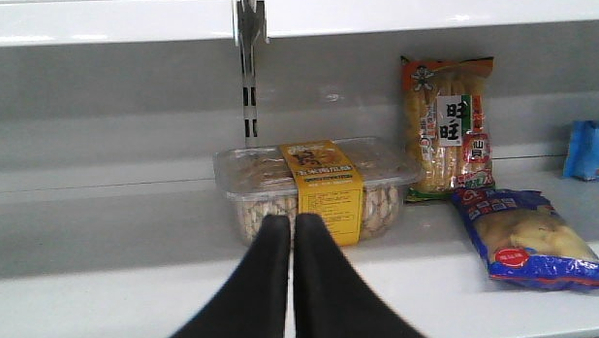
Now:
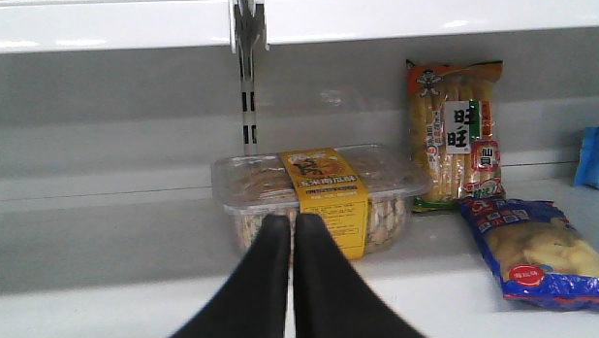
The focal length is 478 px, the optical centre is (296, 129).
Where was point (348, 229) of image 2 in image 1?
[344, 216]
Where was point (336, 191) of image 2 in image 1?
[333, 180]
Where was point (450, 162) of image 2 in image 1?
[442, 154]
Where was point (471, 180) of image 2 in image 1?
[463, 171]
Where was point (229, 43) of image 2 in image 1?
[232, 37]
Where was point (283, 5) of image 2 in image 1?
[282, 2]
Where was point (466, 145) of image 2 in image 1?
[458, 137]
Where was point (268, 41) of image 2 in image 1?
[269, 35]
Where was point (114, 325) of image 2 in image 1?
[123, 305]
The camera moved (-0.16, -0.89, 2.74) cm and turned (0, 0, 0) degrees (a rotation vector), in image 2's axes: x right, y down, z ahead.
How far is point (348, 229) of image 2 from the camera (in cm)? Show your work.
Same point in image 1: (344, 216)
Lens distortion: small
Without the rotation = (344, 216) rotated by (0, 0, 0) degrees = (344, 216)
Shift in y = 216 − 229 = -13 px
Pixels from centre = 216 − 129 = 87 px
Depth = (focal length × move down − pixels from centre × move ahead) ÷ shift = (478 × (-0.89) − 87 × 2.74) ÷ (-13) = (-425.42 − 238.38) ÷ (-13) = -663.8 ÷ (-13) = 51.1 cm
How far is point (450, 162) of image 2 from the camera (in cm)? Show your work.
Same point in image 1: (442, 154)
Lens distortion: small
Without the rotation = (442, 154) rotated by (0, 0, 0) degrees = (442, 154)
Shift in x = 442 − 450 = -8 px, too small to triangulate
Estimated depth ≈ 64.2 cm
